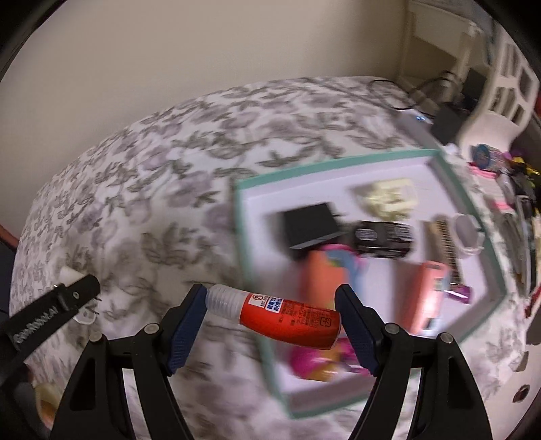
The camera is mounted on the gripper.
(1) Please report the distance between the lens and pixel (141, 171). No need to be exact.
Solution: Approximately 29 cm
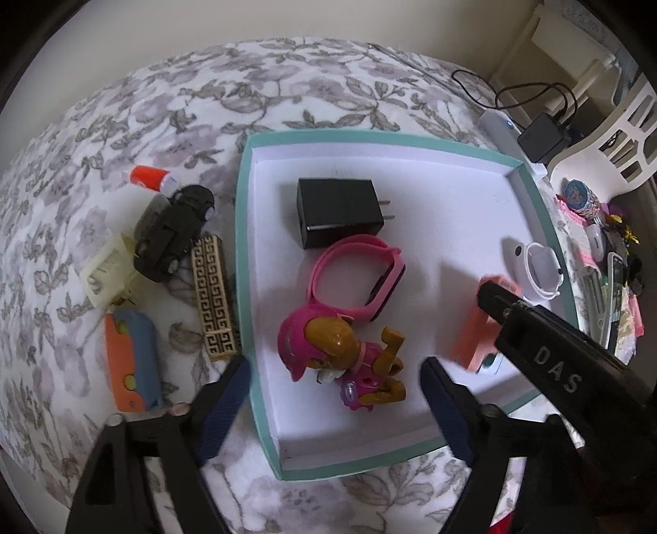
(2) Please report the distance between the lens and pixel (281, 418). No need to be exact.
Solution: Approximately 14 cm
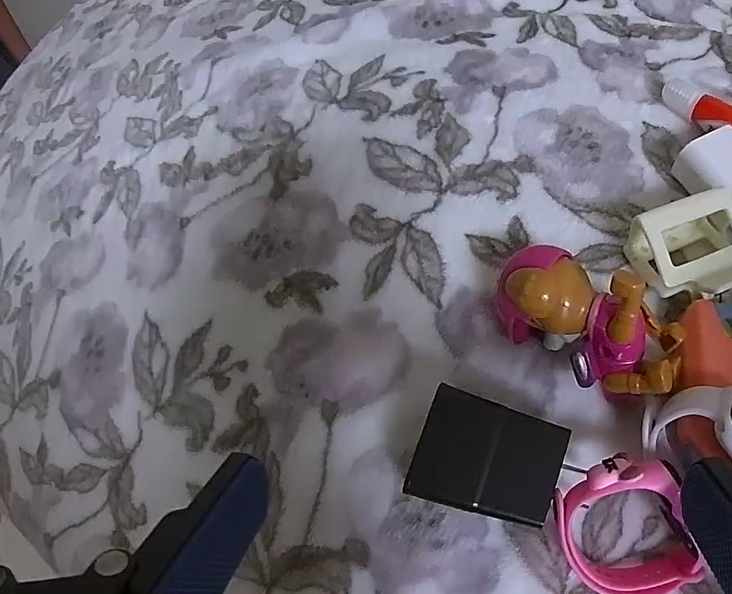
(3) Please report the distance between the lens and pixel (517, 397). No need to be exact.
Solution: Approximately 19 cm
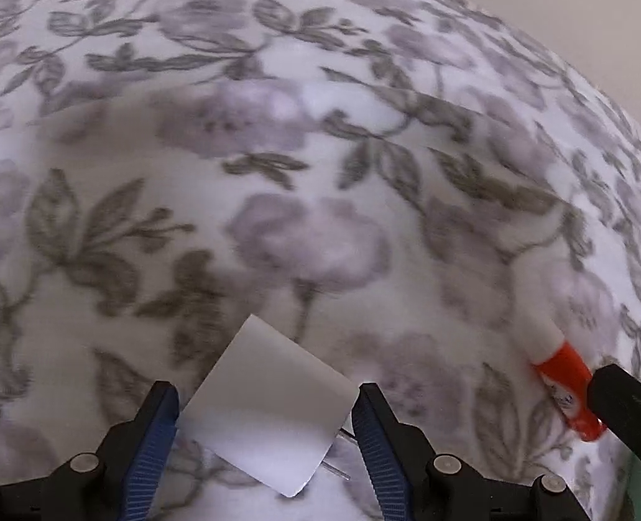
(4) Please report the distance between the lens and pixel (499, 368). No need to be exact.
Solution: Approximately 15 cm
